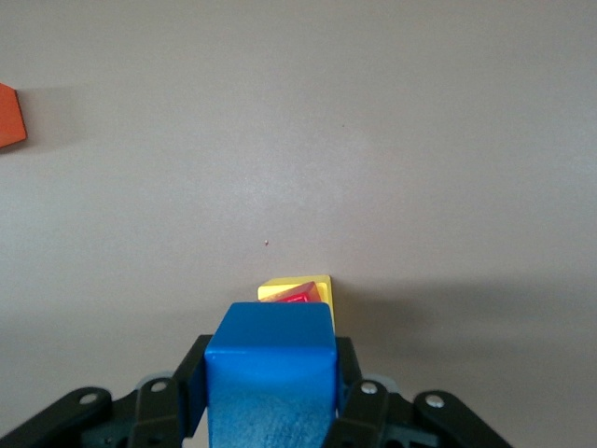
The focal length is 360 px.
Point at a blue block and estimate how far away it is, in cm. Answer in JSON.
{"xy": [270, 374], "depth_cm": 12.5}
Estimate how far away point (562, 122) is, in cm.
27.5
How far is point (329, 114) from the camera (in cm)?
29.6
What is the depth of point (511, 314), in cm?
27.6
